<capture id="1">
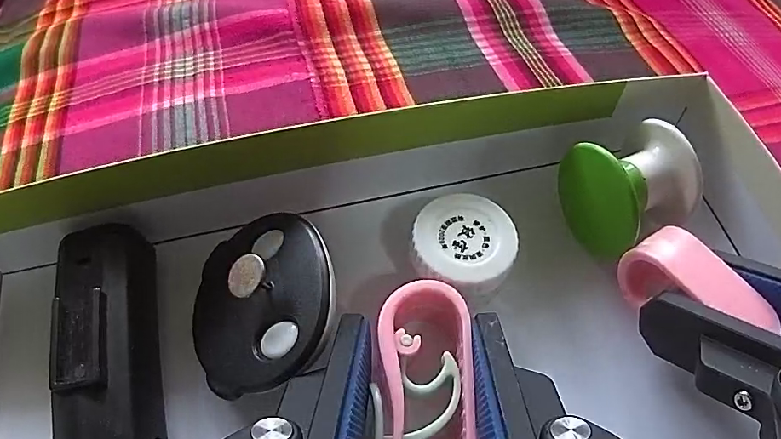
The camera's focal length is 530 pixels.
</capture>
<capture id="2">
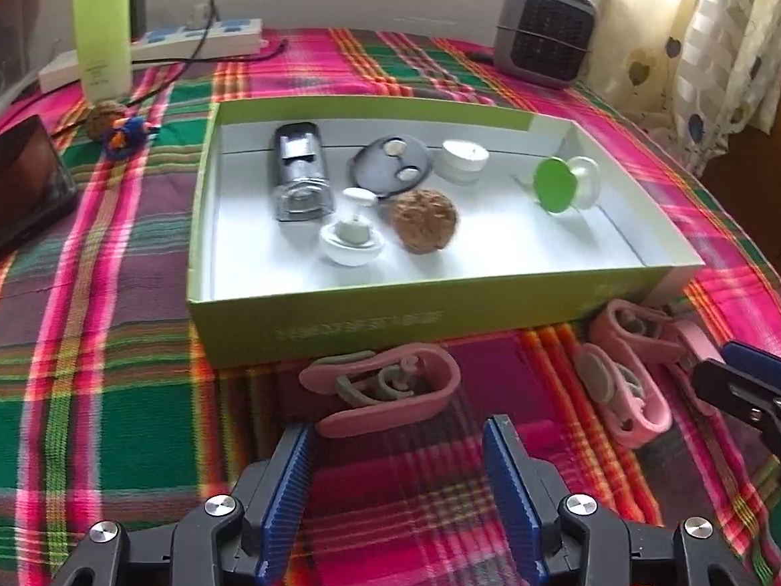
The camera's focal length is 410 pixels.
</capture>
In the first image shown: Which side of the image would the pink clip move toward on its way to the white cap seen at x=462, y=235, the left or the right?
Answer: Left
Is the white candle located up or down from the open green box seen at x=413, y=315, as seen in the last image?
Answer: Up
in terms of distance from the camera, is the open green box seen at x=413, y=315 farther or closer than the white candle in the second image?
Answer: Closer
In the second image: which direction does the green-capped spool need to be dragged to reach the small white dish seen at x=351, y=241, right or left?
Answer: Left
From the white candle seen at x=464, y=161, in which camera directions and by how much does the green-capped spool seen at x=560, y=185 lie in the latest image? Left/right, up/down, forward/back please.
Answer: 5.6 centimeters to the right, 1.0 centimeters down and 0.0 centimeters back
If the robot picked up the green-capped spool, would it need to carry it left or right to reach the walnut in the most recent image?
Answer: Left
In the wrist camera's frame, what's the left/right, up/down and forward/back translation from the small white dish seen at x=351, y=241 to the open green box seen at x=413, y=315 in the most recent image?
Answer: 2.4 centimeters to the right, 2.9 centimeters down and 2.3 centimeters back
